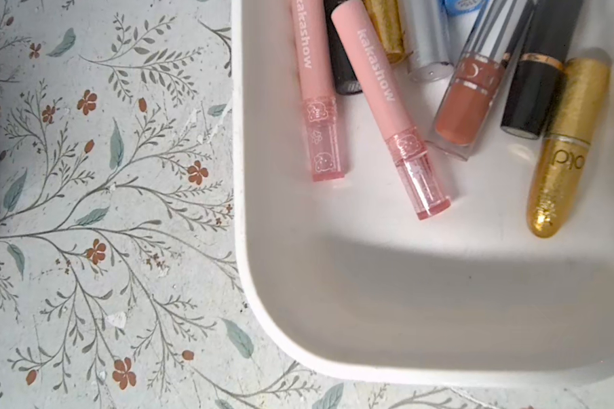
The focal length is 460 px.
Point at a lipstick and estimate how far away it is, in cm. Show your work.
Position in the image: (406, 148)
Edge pixels: (343, 4), (436, 213)
Size in the image = sqrt((436 - 343)**2 + (213 - 4)**2) = 229 px
Physical size ~ 10.5 cm
Depth = focal length * physical size / size in the image = 460 * 10.5 / 229 = 21.1 cm
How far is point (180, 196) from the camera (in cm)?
28.4
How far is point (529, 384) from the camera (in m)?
0.151
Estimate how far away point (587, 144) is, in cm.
19.8
